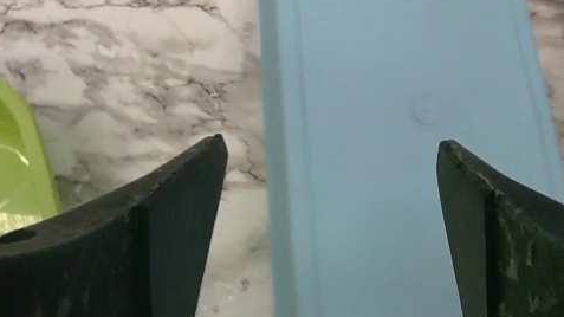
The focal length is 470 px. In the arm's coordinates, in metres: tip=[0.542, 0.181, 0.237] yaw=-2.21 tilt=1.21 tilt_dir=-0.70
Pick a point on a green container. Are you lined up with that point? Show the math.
Green container: at (11, 181)
Going straight down, the gripper lands at: (303, 198)
Gap right in the picture ≈ -0.203 m
Gap up in the picture ≈ 0.018 m
Picture right, in the arm's axes = (cos(yaw), sin(yaw)) = (cos(-2.21), sin(-2.21)) = (-0.597, -0.803)
Picture up, in the arm's axes = (-sin(yaw), cos(yaw)) = (0.803, -0.597)
Move = gap right * picture right + gap up * picture up = -0.203 * (-0.597, -0.803) + 0.018 * (0.803, -0.597) = (0.136, 0.152) m
Target = tip + move = (0.542, 0.181) + (0.136, 0.152) = (0.678, 0.333) m
Distance to move = sqrt(0.136^2 + 0.152^2) = 0.204 m
Lined up (within 0.02 m)? 0.204 >= 0.02, so no
